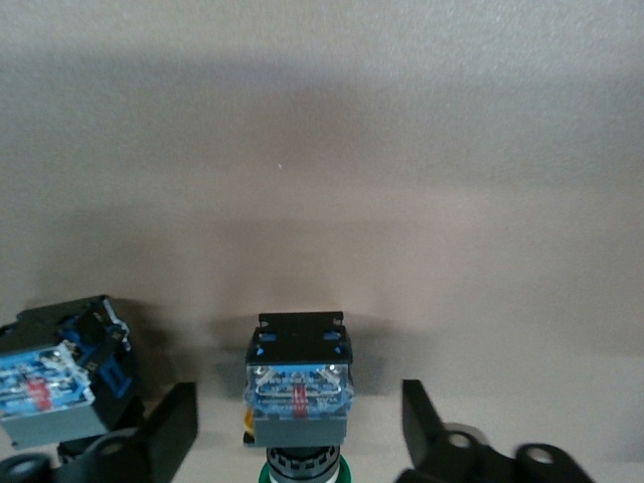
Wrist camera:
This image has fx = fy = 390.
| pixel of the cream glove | Not visible. |
